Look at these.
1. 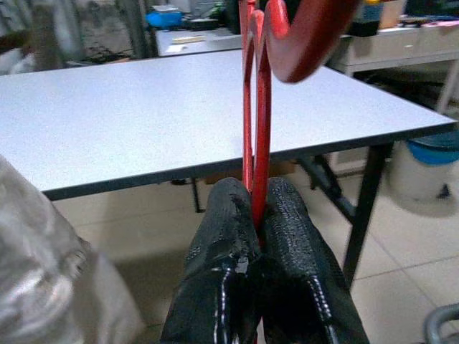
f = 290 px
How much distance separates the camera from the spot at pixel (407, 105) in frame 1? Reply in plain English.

The spot at pixel (407, 105) in frame 1 sits about 51.3 centimeters away.

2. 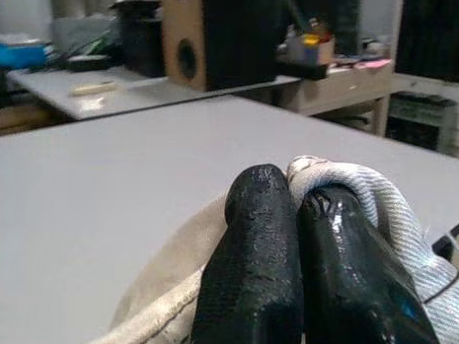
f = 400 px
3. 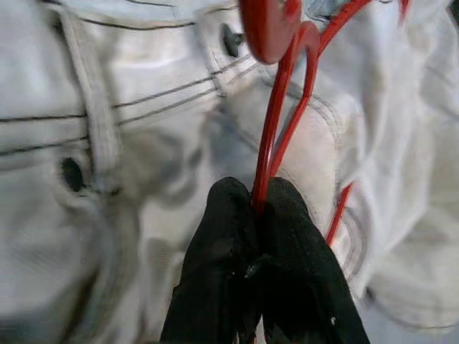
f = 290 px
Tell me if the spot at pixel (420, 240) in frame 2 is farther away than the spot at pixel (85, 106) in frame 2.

no

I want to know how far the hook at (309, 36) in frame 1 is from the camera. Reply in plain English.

About 5.2 centimeters from the camera.

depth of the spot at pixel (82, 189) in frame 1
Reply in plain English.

Depth: 35.7 centimeters.

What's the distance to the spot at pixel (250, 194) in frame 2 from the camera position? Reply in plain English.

Depth: 8.0 centimeters.

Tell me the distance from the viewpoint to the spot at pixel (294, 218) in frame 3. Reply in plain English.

Approximately 7.1 centimeters.

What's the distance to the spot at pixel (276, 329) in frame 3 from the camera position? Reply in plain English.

Roughly 6.3 centimeters from the viewpoint.

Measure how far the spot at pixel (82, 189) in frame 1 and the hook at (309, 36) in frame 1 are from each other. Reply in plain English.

It comes to 36.4 centimeters.

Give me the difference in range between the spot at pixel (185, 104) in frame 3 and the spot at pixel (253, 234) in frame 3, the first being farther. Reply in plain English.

The spot at pixel (185, 104) in frame 3 sits 6.6 centimeters further back.

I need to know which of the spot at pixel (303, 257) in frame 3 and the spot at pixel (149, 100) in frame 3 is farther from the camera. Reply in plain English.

I think the spot at pixel (149, 100) in frame 3.

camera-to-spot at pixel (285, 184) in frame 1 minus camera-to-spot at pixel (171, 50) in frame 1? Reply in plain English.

Roughly -105.1 centimeters.

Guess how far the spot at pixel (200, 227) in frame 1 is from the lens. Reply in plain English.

About 6.9 centimeters.

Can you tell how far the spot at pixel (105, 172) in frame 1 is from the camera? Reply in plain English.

It's 37.9 centimeters away.

